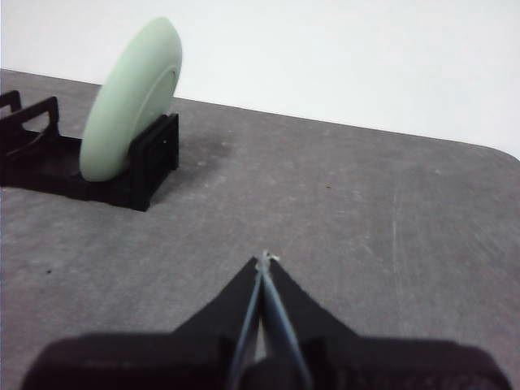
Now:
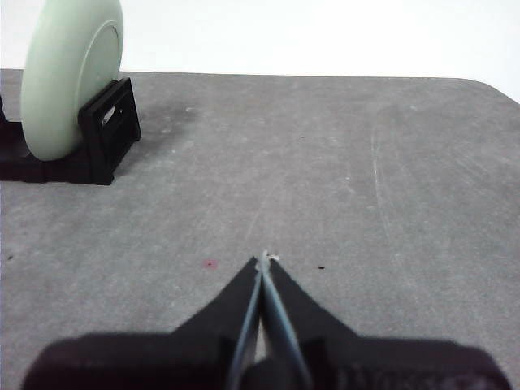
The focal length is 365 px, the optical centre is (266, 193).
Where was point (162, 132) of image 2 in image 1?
[198, 164]
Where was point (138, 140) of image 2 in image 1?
[175, 169]
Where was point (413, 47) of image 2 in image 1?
[445, 111]
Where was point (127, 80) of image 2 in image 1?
[176, 116]
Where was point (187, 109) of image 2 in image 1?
[223, 143]
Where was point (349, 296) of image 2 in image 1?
hidden
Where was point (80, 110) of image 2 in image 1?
[131, 142]
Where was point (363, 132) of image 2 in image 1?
[387, 190]
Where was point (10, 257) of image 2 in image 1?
[48, 272]
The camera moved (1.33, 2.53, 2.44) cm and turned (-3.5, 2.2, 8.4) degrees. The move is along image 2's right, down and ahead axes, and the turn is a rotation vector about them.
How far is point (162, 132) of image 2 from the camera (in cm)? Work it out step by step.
In image 1: (198, 164)
Lens distortion: small
With the camera's turn undone = (198, 164) rotated by (3.5, -2.2, -8.4) degrees = (178, 153)
Shift in y = 153 - 132 = 21 px
Pixels from centre = 153 - 193 = -40 px
Depth = (focal length * move down - pixels from centre * move ahead) / shift = (365 * 2.53 - (-40) * 2.44) / 21 = (923.45 - (-97.6)) / 21 = 1021.05 / 21 = 48.6 cm
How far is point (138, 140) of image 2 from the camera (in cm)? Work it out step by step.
In image 1: (175, 169)
Lens distortion: small
With the camera's turn undone = (175, 169) rotated by (3.5, -2.2, -8.4) degrees = (155, 161)
Shift in y = 161 - 140 = 21 px
Pixels from centre = 161 - 193 = -32 px
Depth = (focal length * move down - pixels from centre * move ahead) / shift = (365 * 2.53 - (-32) * 2.44) / 21 = (923.45 - (-78.08)) / 21 = 1001.53 / 21 = 47.7 cm
